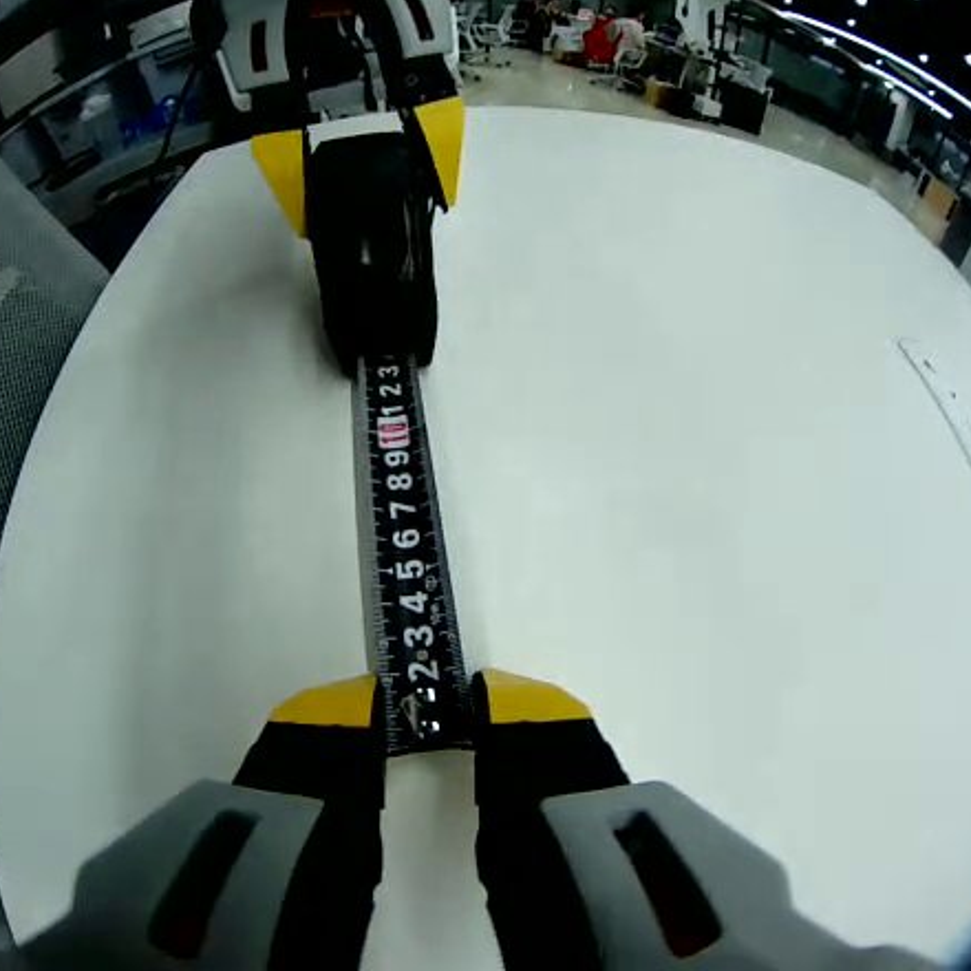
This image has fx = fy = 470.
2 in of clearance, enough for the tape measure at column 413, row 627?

yes

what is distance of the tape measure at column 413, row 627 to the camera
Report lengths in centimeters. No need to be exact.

about 12 cm

